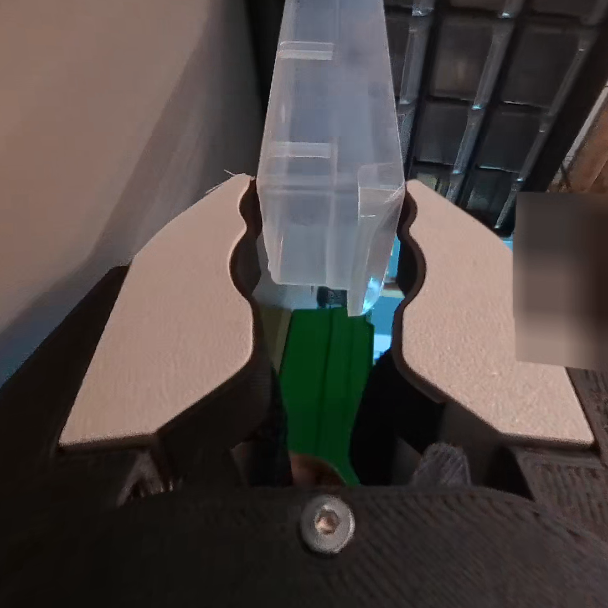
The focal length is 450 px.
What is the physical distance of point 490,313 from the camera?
0.08m

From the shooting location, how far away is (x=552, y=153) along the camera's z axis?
289 millimetres

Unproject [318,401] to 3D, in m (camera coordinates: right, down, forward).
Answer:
(0.017, 0.093, 0.490)

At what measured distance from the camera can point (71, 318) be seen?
85 millimetres

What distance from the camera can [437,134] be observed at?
30.2 cm

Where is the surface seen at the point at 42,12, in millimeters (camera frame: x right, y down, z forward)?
(-59, -66, 94)

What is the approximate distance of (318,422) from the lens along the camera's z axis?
47.7 cm

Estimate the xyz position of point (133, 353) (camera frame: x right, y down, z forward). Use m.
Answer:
(-0.028, 0.007, 0.079)

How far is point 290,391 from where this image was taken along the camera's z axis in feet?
1.65

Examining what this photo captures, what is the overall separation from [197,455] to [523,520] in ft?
0.13

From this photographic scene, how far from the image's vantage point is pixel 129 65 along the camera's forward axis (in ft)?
0.43

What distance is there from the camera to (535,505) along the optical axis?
0.06 meters

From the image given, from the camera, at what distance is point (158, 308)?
86 millimetres
